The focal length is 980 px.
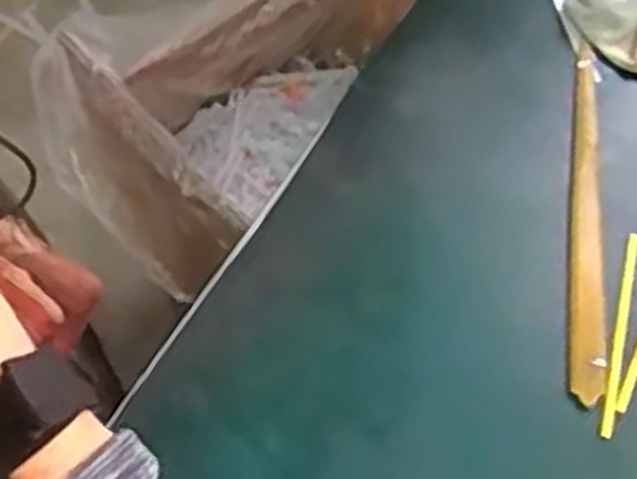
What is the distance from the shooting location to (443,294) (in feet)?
1.604

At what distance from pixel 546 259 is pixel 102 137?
50.8cm

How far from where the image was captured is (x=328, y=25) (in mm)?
1185

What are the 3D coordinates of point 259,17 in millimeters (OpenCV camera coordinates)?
(-61, -227, 987)

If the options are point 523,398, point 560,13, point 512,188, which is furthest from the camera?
point 560,13

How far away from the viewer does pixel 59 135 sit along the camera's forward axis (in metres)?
0.899

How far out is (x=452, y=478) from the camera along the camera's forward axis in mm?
456

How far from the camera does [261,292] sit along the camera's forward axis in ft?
1.607

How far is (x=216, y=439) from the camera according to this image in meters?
0.468

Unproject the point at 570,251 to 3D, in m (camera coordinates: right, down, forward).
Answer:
(0.127, 0.006, 0.500)

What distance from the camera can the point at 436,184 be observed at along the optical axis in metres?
0.518

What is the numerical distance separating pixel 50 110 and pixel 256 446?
543mm

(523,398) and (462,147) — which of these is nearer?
(523,398)

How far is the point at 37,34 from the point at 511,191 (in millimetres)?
1071

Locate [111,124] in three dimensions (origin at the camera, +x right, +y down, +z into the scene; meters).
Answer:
(-0.189, -0.105, 0.878)

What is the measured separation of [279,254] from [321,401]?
0.076 metres

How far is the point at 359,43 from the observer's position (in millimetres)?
1178

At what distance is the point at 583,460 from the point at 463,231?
0.124 meters

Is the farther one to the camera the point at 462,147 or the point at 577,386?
the point at 462,147

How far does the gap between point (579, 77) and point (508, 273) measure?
0.444 ft

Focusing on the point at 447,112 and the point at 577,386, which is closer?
the point at 577,386

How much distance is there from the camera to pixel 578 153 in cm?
52.3

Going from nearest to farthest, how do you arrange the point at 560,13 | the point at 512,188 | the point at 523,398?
the point at 523,398 < the point at 512,188 < the point at 560,13
